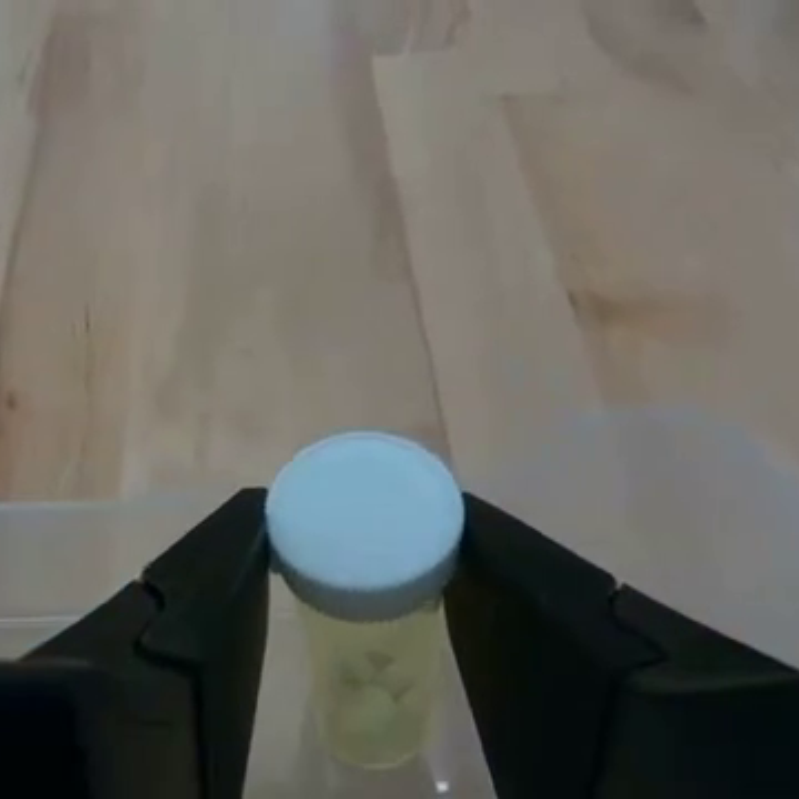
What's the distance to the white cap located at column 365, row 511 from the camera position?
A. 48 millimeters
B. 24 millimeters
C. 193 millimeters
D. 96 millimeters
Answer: D
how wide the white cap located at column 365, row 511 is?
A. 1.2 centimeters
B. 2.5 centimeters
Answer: B
